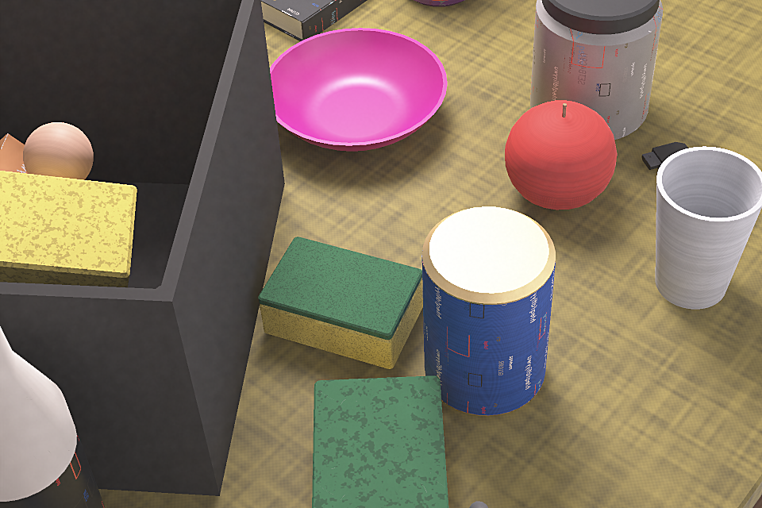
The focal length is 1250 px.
Q: The cup located at (698,240) and the spot at pixel (399,136): which one is nearer to the camera?
A: the cup located at (698,240) B: the spot at pixel (399,136)
A: A: the cup located at (698,240)
Q: Let me know the depth of the bowl located at (356,88).
A: 185 cm B: 96 cm C: 50 cm
A: B: 96 cm
Q: Depth order question: does the can located at (487,308) come after the spot at pixel (248,334) going away from the camera?
A: Yes B: No
A: B: No
Q: Distance of the sponge located at (342,302) relative to the cup located at (698,240)?
A: 81 cm B: 22 cm C: 155 cm D: 42 cm
A: B: 22 cm
Q: Can you tell how far the sponge located at (342,302) is from the camera?
A: 44 cm B: 77 cm C: 136 cm
A: B: 77 cm
